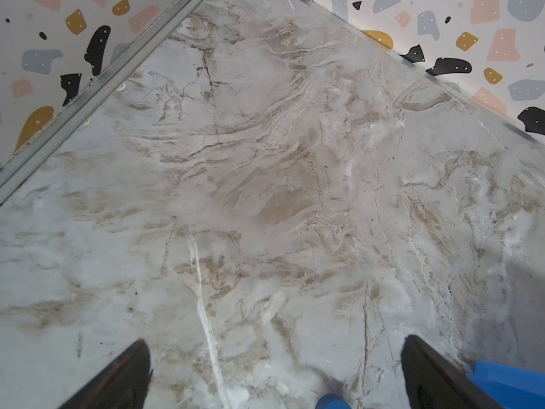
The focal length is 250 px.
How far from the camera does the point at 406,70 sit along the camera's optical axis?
0.354 m

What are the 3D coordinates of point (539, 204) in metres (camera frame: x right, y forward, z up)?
(0.337, 0.320, 0.000)

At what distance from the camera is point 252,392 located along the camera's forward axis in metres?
0.210

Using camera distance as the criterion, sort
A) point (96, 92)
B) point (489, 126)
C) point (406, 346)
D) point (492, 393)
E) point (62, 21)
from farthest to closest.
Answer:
point (489, 126) → point (96, 92) → point (62, 21) → point (492, 393) → point (406, 346)

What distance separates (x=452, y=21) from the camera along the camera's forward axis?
12.96 inches

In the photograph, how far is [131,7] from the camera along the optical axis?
32.7 centimetres

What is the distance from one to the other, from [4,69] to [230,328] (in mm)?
308

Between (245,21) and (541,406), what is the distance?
44.8 centimetres

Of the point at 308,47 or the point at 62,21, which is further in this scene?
the point at 308,47

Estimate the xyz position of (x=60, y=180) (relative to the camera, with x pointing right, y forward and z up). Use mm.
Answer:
(-196, 238, 20)

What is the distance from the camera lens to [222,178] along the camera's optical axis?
0.865 ft

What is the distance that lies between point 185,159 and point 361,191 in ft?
0.632

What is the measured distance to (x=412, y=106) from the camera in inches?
13.25

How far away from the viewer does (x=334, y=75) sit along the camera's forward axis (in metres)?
0.331

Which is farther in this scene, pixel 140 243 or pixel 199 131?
pixel 199 131

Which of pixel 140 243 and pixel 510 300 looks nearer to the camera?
pixel 140 243

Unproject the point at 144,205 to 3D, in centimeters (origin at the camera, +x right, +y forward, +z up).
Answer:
(-12.2, 24.3, -0.1)

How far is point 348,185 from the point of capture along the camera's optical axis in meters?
0.285

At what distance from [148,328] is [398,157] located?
31.0 centimetres

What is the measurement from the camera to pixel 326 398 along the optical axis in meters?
0.213

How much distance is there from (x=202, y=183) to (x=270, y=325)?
143mm

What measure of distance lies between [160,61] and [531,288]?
48.2cm

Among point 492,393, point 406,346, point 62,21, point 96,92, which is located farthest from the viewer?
point 96,92
